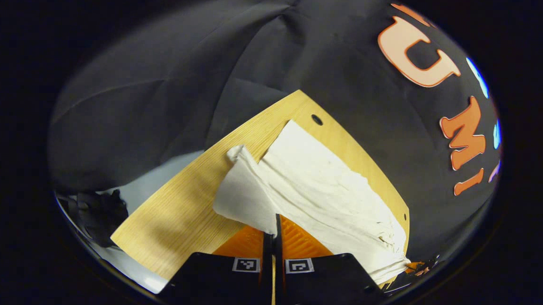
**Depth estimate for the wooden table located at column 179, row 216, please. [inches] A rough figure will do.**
6 in

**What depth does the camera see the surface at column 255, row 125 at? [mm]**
329 mm

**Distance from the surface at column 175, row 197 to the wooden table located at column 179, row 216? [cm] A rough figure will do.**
3 cm

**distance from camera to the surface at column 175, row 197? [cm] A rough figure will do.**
16 cm

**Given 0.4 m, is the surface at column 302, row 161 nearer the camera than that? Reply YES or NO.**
YES

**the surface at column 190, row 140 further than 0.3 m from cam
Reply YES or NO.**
YES

